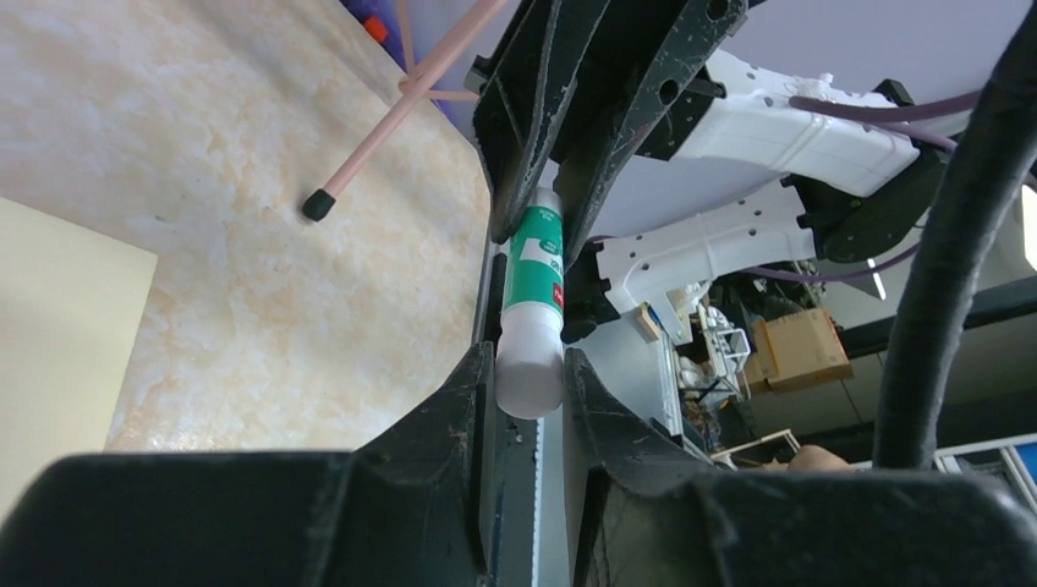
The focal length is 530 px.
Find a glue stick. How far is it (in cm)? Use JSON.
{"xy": [527, 382], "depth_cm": 13.8}
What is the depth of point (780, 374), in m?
4.180
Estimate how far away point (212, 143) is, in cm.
39.5
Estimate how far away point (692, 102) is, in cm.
32.8
